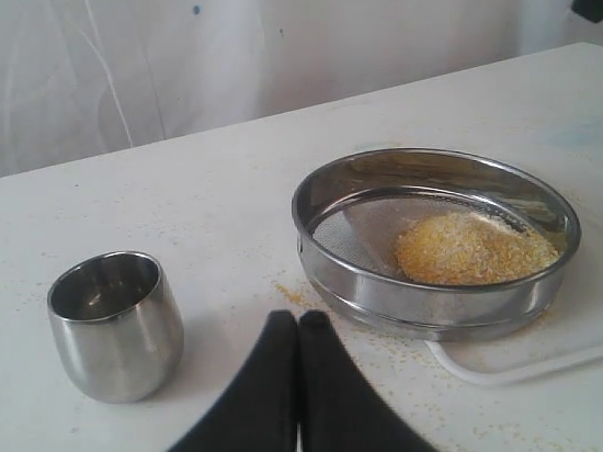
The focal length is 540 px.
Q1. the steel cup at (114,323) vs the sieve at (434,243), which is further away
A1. The sieve.

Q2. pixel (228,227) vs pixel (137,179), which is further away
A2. Pixel (137,179).

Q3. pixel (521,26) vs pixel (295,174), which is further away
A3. Pixel (521,26).

